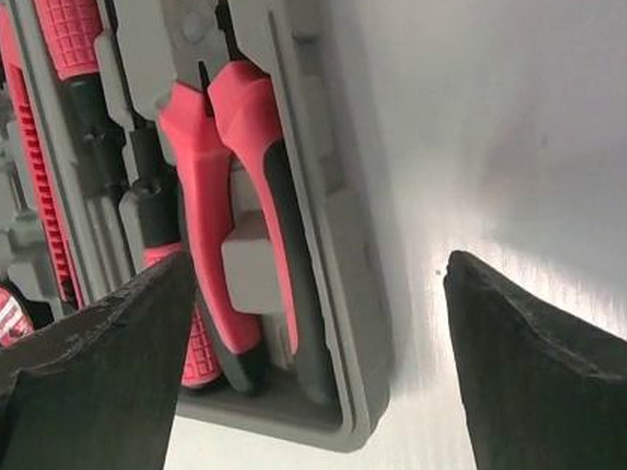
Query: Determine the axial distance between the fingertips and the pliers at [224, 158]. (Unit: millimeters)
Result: In the gripper's forward direction, the gap from the tips to the pliers at [224, 158] measures 45 millimeters.
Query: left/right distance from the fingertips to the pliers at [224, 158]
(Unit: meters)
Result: Seen from the wrist camera, the pliers at [224, 158] is offset from the fingertips by 0.030 meters left.
